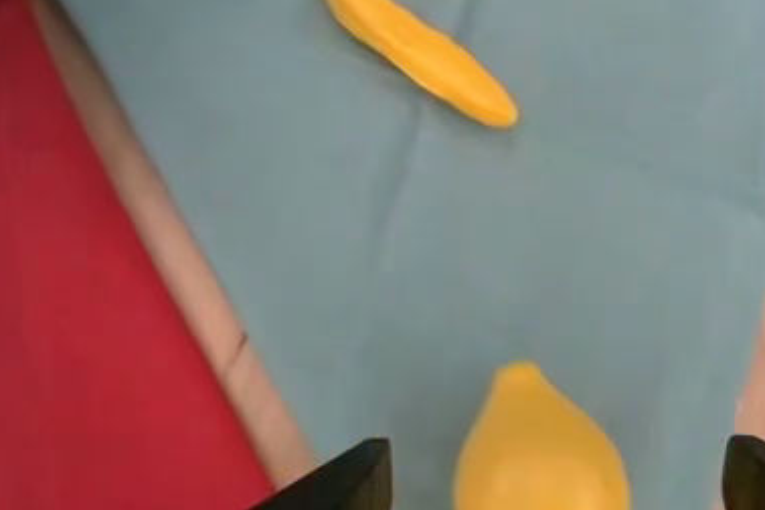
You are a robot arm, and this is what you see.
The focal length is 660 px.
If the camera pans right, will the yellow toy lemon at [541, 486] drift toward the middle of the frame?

Yes

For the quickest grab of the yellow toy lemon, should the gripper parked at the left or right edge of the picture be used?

Right

